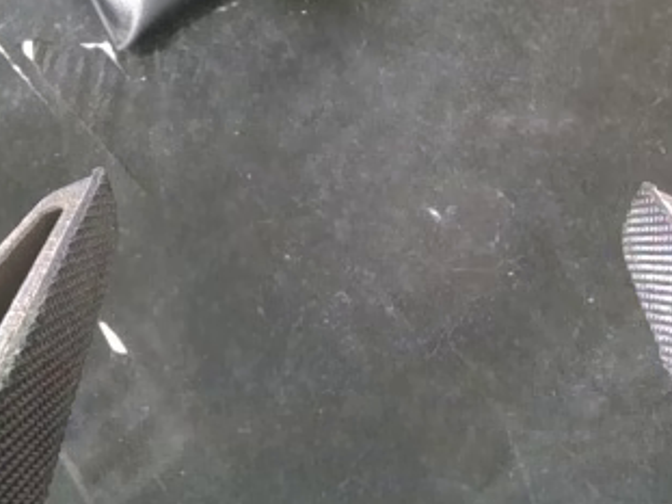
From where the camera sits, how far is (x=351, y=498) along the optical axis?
0.791 ft

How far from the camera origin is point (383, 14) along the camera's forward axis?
27.8 centimetres

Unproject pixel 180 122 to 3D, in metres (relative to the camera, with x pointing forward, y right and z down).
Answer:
(0.294, -0.066, -0.055)

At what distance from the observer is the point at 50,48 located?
32.3 centimetres

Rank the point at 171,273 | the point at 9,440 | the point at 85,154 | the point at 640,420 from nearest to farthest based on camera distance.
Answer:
the point at 9,440, the point at 640,420, the point at 171,273, the point at 85,154

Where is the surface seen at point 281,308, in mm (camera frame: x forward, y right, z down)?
(263, -20, 21)

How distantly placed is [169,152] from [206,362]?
0.294 feet

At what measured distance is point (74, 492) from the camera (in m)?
0.270

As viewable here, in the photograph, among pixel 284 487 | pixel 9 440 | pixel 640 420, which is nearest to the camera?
pixel 9 440

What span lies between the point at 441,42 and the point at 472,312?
10.4 centimetres

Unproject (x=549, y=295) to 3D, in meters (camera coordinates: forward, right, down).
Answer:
(0.237, 0.071, 0.014)

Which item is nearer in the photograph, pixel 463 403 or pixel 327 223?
pixel 463 403

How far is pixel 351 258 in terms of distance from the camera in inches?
10.23

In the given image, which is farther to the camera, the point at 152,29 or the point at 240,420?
the point at 152,29

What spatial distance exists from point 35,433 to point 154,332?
18.1 cm

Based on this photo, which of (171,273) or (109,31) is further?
(109,31)

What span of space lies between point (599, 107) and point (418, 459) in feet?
0.447

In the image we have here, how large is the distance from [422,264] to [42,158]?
179 millimetres

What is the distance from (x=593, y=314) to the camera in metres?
0.231

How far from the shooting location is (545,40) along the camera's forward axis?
256mm

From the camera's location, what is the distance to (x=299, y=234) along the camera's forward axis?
268 mm

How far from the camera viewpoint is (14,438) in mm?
92

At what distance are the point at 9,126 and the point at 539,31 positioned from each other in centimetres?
23.5
